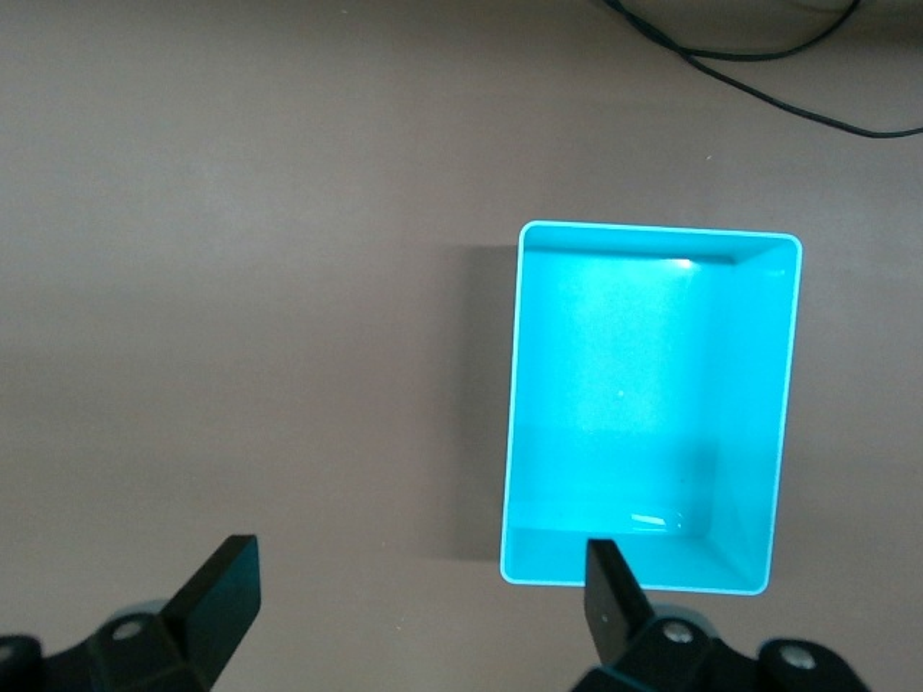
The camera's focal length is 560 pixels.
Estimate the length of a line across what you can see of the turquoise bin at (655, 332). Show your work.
Actual size ≈ 25.1 cm
Opposite edges: (511, 400), (784, 416)
Size in pixels = √((784 − 511)² + (416 − 400)²) = 273 px
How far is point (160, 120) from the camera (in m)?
0.57
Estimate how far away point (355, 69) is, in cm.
55.9
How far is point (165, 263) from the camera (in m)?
0.58
